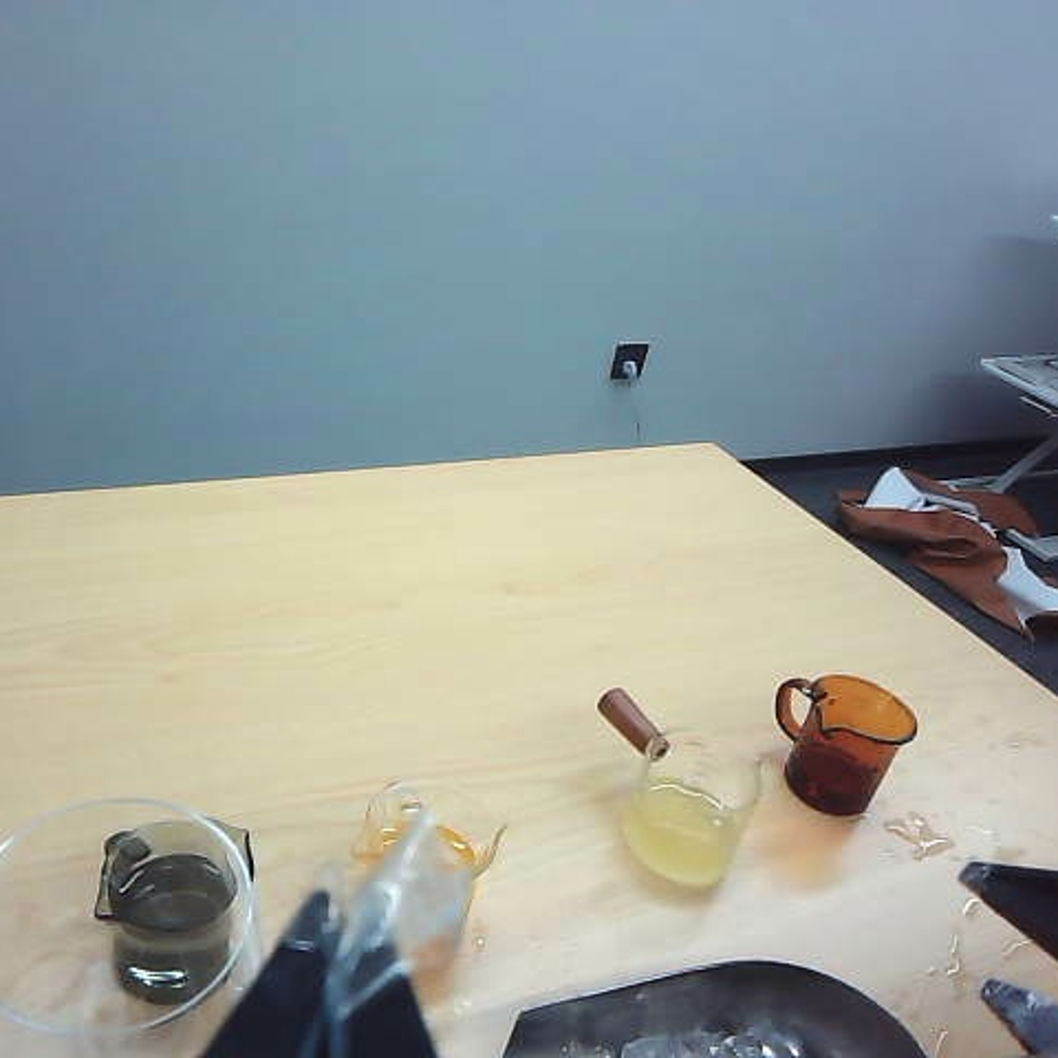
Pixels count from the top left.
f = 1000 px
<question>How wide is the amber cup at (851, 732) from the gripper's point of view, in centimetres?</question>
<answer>Just about 7.4 centimetres.</answer>
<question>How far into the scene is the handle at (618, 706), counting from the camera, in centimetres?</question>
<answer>It's 56.9 centimetres away.</answer>
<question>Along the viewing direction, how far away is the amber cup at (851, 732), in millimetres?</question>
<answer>Roughly 552 millimetres.</answer>
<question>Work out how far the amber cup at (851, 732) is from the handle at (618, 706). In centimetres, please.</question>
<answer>They're about 12.6 centimetres apart.</answer>
